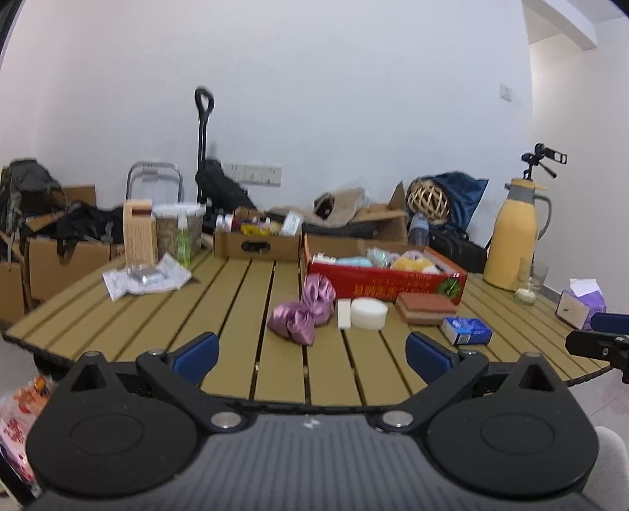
1. What depth would a depth sensor at the camera report for the point at (414, 125)?
A. 93.7 inches B. 12.5 inches C. 24.4 inches D. 47.8 inches
D
2. distance the point at (360, 105) and the point at (167, 319)
A. 80.2 inches B. 137.0 inches C. 46.9 inches
C
3. Estimate how far from the lens the point at (241, 122) is.
A. 23.1 inches B. 91.4 inches C. 11.6 inches D. 45.9 inches
D
4. What distance separates the point at (360, 105) from the camera?
A. 95.6 inches B. 10.9 inches C. 46.4 inches D. 22.5 inches
C
5. What depth would a depth sensor at the camera report for the point at (132, 194)?
A. 205.6 inches B. 428.1 inches C. 98.7 inches D. 47.4 inches
D
6. camera to the point at (526, 443) distance pls
A. 4.1 inches B. 2.6 inches C. 1.6 inches
C
7. The point at (167, 319) and the point at (418, 176): which is further from the camera?
A. the point at (418, 176) B. the point at (167, 319)
A
